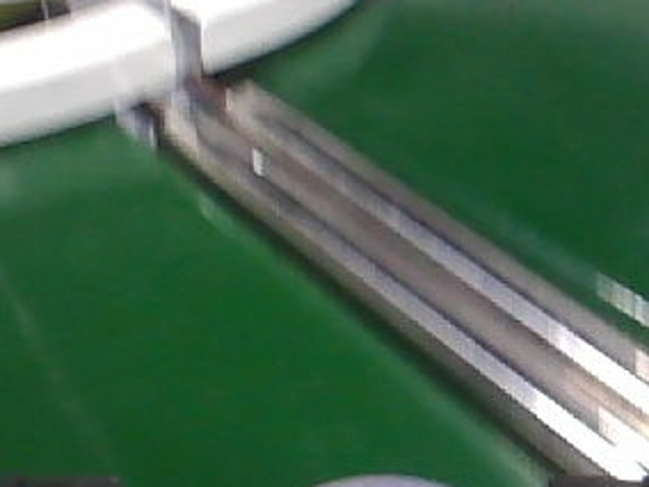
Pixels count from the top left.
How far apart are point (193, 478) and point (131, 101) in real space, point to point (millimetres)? 256 millimetres.
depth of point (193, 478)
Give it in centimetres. 41.1 centimetres.
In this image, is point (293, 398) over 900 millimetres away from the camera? Nope.
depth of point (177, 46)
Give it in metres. 0.601 metres.
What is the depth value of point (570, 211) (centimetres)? 53.8 centimetres.
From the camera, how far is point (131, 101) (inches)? 23.7 inches.
